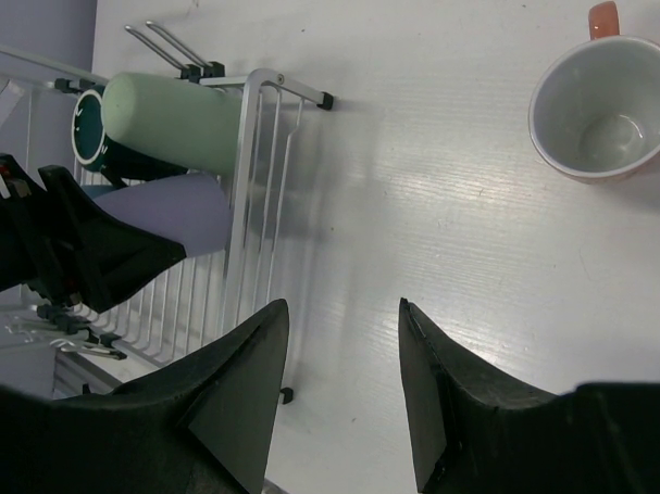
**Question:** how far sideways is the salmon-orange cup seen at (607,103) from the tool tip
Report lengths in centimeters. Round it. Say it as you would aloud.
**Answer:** right by sixteen centimetres

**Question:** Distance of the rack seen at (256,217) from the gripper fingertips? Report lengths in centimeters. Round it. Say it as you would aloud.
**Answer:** thirty-three centimetres

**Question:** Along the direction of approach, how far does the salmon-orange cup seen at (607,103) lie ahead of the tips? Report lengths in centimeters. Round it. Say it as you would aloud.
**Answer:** sixteen centimetres

